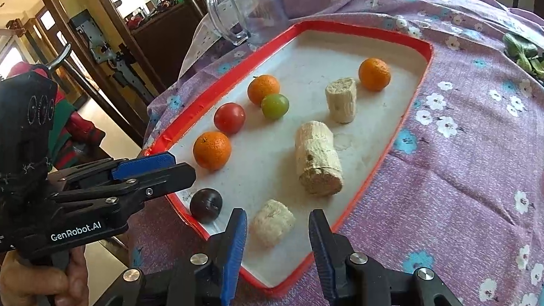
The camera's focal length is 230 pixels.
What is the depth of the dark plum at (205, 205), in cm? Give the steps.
Physical size ~ 2.6 cm
Endpoints: (191, 198), (220, 212)
Size in pixels = sqrt((220 - 191)**2 + (212 - 198)**2) = 32 px
Distance from the camera = focal length * physical size / size in pixels = 230 * 2.6 / 32 = 18.7 cm
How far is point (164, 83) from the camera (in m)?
1.123
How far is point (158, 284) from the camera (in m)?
0.067
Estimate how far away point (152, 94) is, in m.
1.138
